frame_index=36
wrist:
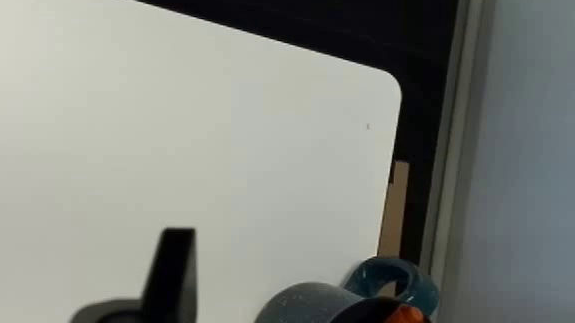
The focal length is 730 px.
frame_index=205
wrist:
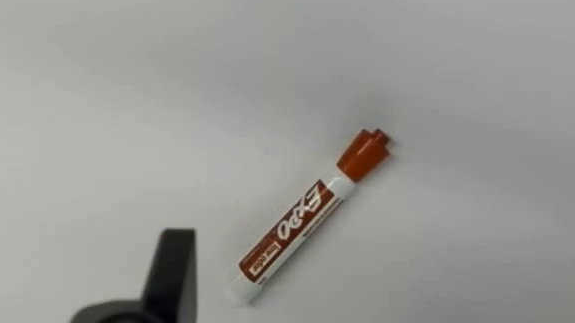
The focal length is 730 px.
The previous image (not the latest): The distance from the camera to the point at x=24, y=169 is 43.2 centimetres.
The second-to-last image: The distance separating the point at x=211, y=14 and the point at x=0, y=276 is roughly 96.9 centimetres.
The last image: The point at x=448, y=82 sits 38.4 centimetres from the camera.
